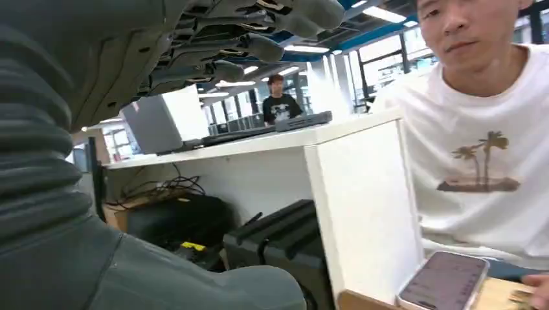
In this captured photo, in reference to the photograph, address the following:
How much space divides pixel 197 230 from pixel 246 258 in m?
0.26

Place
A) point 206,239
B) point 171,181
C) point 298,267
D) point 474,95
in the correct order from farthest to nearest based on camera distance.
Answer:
point 171,181, point 206,239, point 474,95, point 298,267

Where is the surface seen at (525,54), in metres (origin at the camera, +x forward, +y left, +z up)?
(0.403, -0.356, 0.154)

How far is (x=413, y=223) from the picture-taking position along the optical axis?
1.301ft

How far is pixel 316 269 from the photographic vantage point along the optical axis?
11.45 inches

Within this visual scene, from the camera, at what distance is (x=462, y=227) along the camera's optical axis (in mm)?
474

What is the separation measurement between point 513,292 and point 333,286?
0.766ft

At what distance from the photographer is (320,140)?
25.8cm

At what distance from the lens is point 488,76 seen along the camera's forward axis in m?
0.40

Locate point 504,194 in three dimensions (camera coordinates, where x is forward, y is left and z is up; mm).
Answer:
(433, -350, -55)

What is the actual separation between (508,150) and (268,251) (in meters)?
0.39

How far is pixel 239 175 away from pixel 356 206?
389mm

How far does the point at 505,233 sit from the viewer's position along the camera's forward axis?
1.470 ft

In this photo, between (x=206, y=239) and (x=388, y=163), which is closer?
(x=388, y=163)

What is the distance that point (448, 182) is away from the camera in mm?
475

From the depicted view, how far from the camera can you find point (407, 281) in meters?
0.37

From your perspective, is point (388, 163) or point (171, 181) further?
point (171, 181)

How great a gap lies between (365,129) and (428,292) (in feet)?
0.72

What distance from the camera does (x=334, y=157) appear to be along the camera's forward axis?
27.5cm

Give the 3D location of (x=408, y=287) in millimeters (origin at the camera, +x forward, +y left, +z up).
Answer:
(357, -164, -165)

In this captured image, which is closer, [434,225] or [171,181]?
[434,225]

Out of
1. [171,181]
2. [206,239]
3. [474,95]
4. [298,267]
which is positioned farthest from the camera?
[171,181]

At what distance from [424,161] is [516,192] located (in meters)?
0.14
